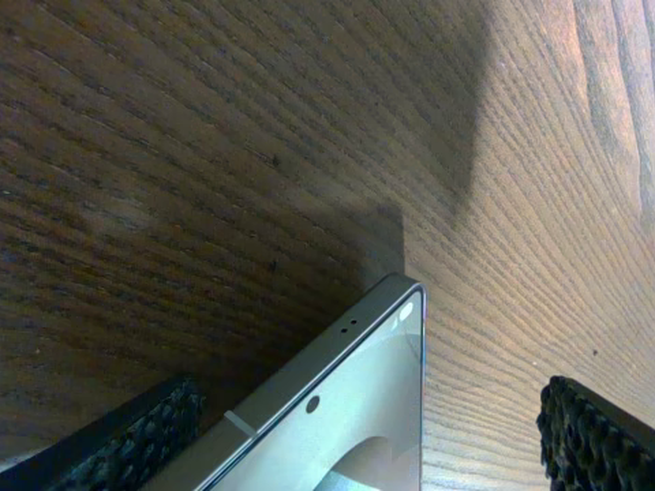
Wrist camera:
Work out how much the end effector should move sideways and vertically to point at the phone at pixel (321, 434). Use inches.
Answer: 0.3 in left; 0.1 in down
